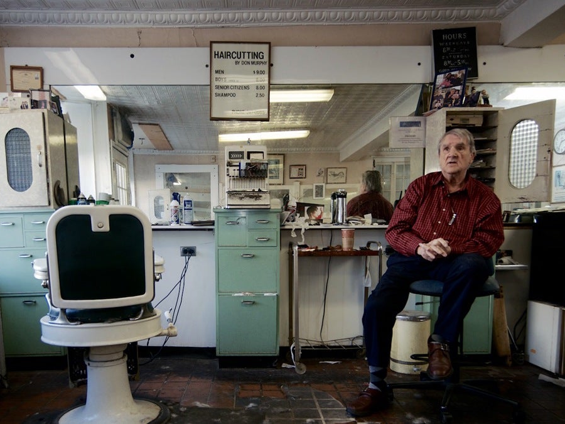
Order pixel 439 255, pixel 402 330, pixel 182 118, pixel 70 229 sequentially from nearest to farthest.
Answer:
1. pixel 70 229
2. pixel 439 255
3. pixel 402 330
4. pixel 182 118

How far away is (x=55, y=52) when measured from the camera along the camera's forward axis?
243 cm

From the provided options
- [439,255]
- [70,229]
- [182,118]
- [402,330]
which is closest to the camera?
[70,229]

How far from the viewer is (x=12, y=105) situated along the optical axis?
223 centimetres

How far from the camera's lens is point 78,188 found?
2525 mm

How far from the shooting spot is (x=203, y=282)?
8.65 feet

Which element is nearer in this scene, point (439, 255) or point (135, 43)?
point (439, 255)

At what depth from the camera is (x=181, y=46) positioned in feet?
8.32

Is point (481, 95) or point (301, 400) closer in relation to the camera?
point (301, 400)

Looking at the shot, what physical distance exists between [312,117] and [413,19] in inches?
44.5

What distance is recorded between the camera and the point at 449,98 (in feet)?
8.47

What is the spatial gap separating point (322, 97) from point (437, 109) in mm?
966

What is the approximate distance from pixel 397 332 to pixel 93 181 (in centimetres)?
284

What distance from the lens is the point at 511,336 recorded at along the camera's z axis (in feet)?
8.72

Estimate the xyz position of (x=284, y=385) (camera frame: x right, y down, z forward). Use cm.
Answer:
(1, 119, 211)

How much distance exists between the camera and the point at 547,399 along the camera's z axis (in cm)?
203

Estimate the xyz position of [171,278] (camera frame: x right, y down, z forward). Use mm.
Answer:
(-973, 580, 2613)

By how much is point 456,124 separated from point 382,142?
641 mm

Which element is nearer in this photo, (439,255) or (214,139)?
(439,255)

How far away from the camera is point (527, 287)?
275cm

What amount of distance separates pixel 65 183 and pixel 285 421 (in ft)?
7.66

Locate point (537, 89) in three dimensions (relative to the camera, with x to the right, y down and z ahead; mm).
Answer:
(2257, -1091, 2848)

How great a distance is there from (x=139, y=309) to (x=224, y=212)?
3.24 feet
